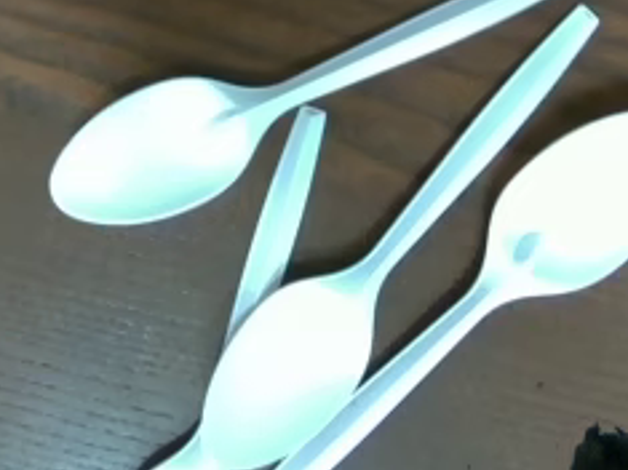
(1) Need depth of the spot at (193,49) from the camera.
A: 13.8 cm B: 25.5 cm
Solution: B
(2) For this image, determine the depth of the spot at (436,281).
A: 26.4 cm B: 18.7 cm
Solution: A
(3) Which is farther away in this picture, the spot at (346,68) or the spot at (602,449)?
A: the spot at (602,449) B: the spot at (346,68)
Solution: B
(4) Tell me the distance from the viewpoint to the spot at (586,375).
A: 14.2 cm B: 51.1 cm C: 26.9 cm
Solution: C
(5) camera to the spot at (73,41) distance pls
A: 12.8 cm B: 49.1 cm C: 25.1 cm
Solution: C
